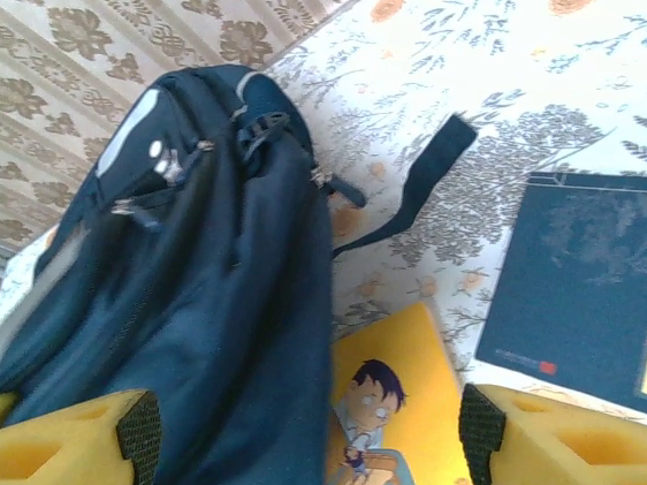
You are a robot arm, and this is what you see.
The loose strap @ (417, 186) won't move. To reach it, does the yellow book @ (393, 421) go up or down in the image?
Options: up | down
up
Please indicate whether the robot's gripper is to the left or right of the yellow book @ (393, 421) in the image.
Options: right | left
left
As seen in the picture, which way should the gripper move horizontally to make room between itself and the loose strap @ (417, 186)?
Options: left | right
left
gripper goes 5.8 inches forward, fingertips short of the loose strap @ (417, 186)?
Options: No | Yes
Yes
